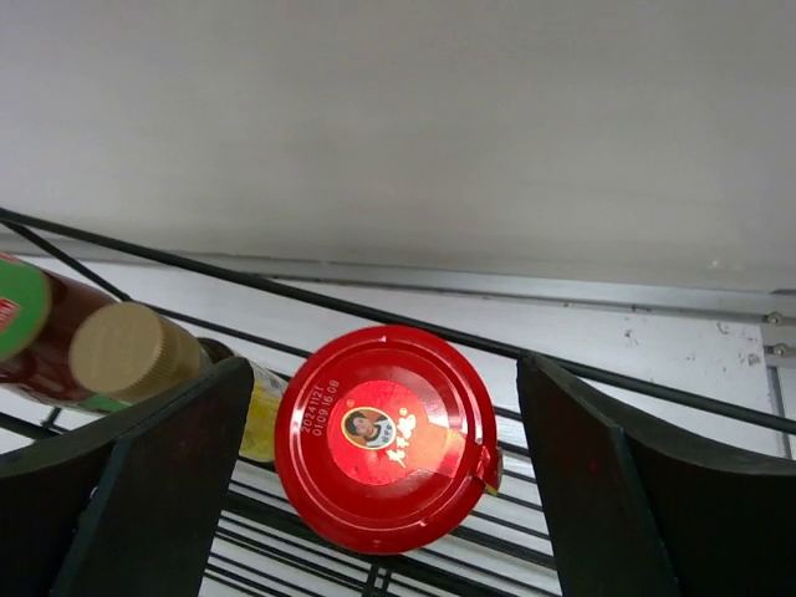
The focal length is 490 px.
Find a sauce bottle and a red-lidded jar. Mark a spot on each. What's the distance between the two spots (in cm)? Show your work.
Sauce bottle: at (131, 353), depth ≈ 14.3 cm
Red-lidded jar: at (388, 454), depth ≈ 14.0 cm
Gap in the image plane ≈ 8.1 cm
Depth gap = 14.3 - 14.0 = 0.3 cm
Straight-line distance = sqrt(gap in the image plane^2 + depth gap^2) = sqrt(8.1^2 + 0.3^2) = 8.1 cm
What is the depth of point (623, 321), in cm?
44.1
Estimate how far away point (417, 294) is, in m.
0.468
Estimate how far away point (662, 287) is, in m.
0.453
